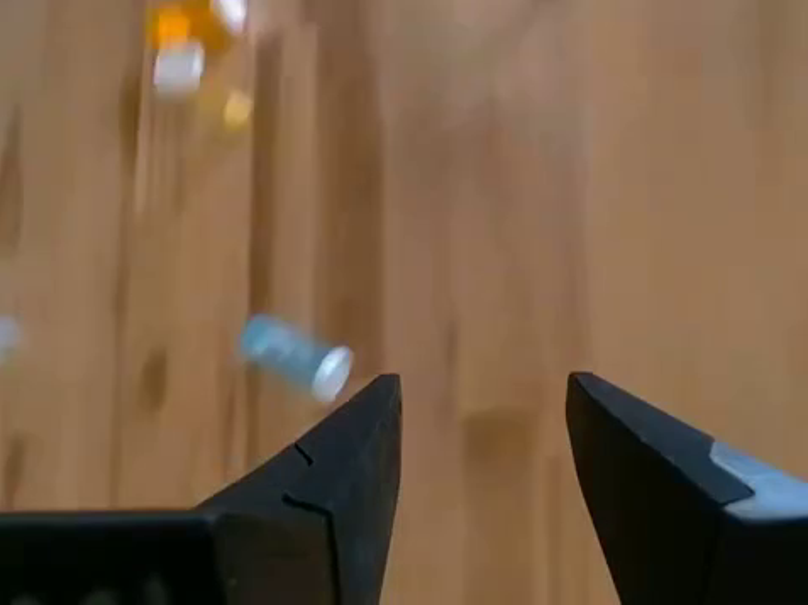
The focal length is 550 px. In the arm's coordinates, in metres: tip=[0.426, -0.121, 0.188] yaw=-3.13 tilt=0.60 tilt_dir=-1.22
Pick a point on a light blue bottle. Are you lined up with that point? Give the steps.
Light blue bottle: pixel (312, 361)
Spot straight below the gripper: (539, 405)
Offset right in the image ≈ -0.128 m
Offset up in the image ≈ 0.025 m
Image right, in the arm's axes = (cos(yaw), sin(yaw)) = (cos(-3.13), sin(-3.13)) = (-1.000, -0.012)
Image up, in the arm's axes = (-sin(yaw), cos(yaw)) = (0.012, -1.000)
Move = offset right × image right + offset up × image up = -0.128 × (-1.000, -0.012) + 0.025 × (0.012, -1.000) = (0.128, -0.023) m
Target = tip + move = (0.426, -0.121) + (0.128, -0.023) = (0.554, -0.144) m
Distance to move = √(0.128² + (-0.023)²) = 0.130 m
Lined up (within 0.02 m)? 0.130 ≥ 0.02, so no
